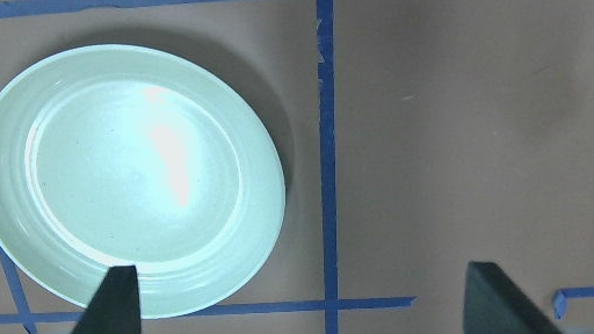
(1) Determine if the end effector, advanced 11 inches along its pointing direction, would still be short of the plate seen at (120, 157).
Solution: no
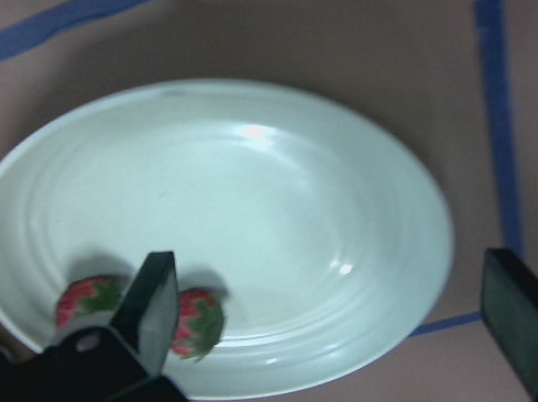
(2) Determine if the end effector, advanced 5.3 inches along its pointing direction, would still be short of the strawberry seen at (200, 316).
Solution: no
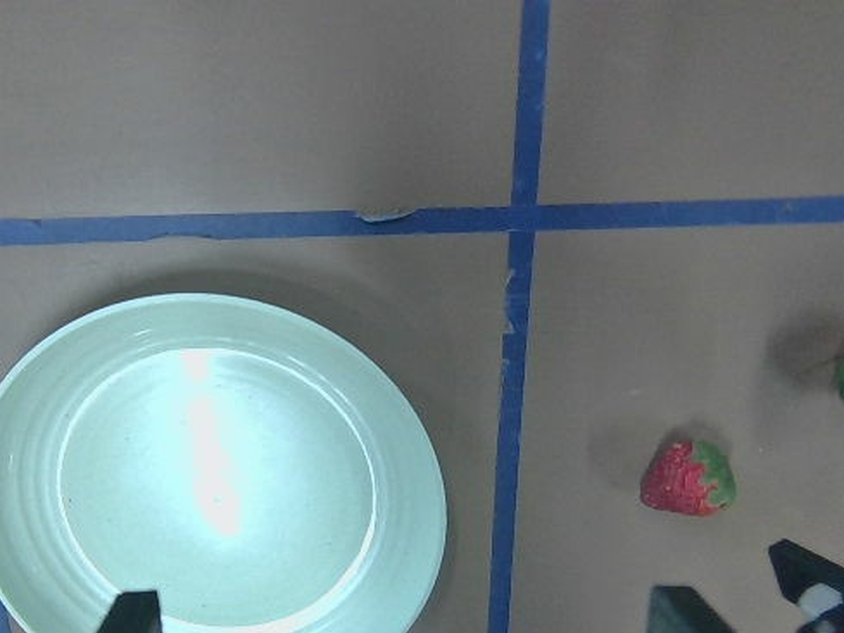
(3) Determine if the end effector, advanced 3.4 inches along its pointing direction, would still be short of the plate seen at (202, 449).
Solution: yes
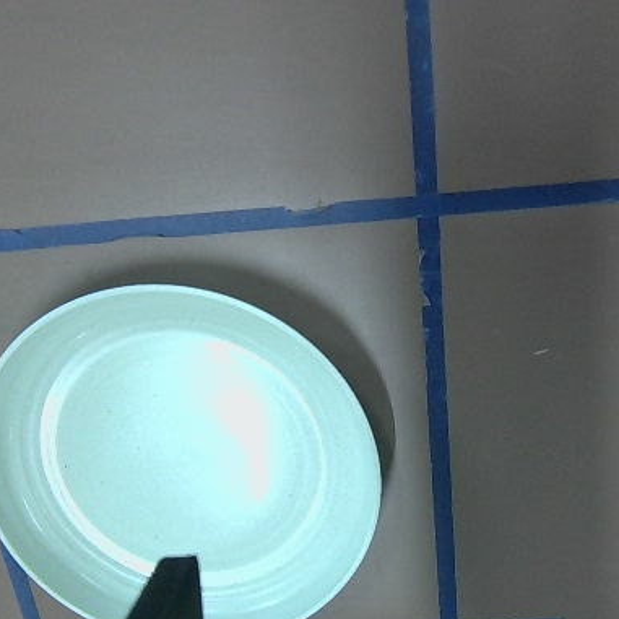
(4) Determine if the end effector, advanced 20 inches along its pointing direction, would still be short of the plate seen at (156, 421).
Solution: no
